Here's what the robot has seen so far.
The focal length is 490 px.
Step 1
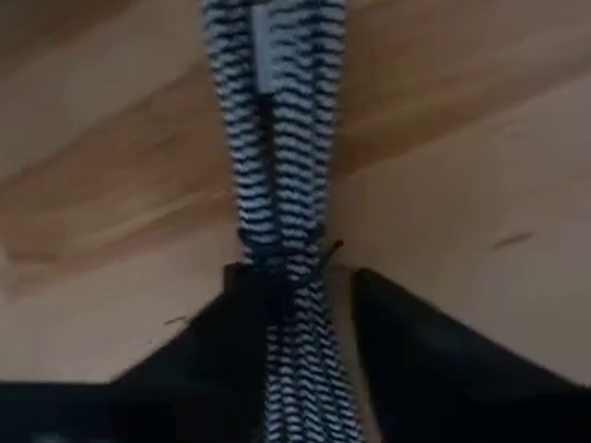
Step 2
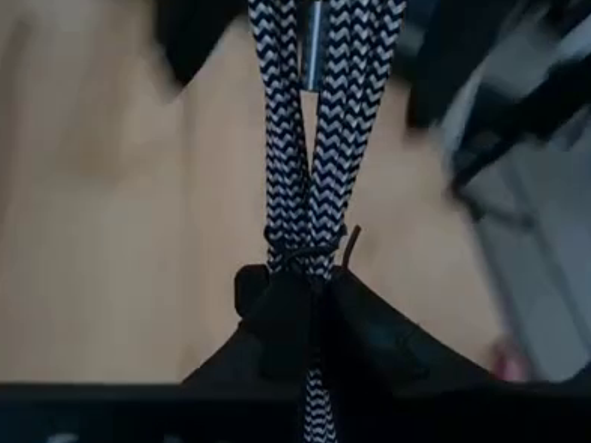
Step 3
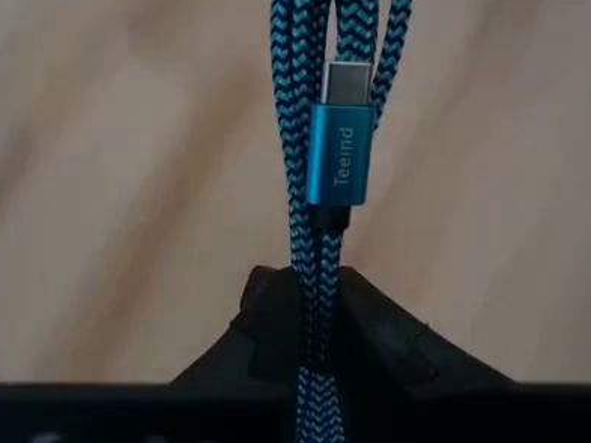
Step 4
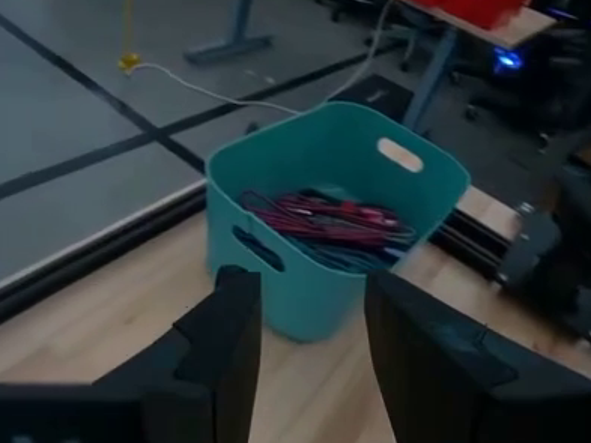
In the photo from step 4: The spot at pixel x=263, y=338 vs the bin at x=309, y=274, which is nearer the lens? The bin at x=309, y=274
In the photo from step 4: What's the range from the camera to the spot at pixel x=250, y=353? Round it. About 3 inches
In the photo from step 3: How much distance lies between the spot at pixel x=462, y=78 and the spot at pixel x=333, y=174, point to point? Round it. About 7 inches
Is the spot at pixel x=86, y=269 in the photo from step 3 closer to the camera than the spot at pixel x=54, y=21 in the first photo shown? No
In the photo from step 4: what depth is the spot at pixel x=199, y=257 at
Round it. About 20 inches
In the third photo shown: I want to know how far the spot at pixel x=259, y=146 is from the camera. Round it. About 9 inches
